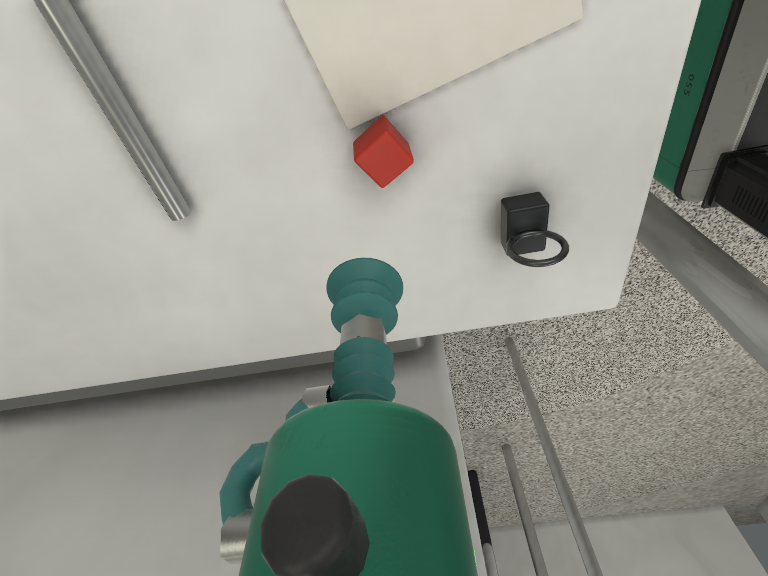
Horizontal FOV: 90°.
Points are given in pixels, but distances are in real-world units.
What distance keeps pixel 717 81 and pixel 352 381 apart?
114.7 centimetres

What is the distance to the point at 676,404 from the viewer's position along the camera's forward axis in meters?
1.988

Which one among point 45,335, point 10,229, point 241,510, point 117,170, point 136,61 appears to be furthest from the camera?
point 45,335

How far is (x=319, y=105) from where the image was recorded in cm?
29.3

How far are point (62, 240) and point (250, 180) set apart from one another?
199mm

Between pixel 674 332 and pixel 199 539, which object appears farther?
pixel 674 332

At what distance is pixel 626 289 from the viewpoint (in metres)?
1.466

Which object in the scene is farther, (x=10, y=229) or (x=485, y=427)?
(x=485, y=427)

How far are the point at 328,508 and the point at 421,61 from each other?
0.975 feet

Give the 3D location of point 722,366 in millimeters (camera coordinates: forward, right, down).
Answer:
(1791, 1582, 367)

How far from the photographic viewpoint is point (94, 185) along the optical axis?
1.082 ft

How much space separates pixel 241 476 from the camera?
0.081 metres

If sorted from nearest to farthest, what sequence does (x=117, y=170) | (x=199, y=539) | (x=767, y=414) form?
(x=117, y=170) < (x=199, y=539) < (x=767, y=414)

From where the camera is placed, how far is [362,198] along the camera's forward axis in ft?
1.129

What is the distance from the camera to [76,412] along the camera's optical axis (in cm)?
76.2

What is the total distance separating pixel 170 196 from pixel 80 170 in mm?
78

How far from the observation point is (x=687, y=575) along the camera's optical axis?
2624 mm

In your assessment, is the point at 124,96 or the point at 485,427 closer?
the point at 124,96

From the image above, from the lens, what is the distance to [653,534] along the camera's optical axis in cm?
282.8

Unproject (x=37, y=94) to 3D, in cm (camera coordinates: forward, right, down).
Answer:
(28.3, -25.6, -14.3)

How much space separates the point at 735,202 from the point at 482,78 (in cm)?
93.0

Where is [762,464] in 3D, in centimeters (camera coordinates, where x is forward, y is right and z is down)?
(246.3, 243.2, 113.4)

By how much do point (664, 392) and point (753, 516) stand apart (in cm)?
232.2
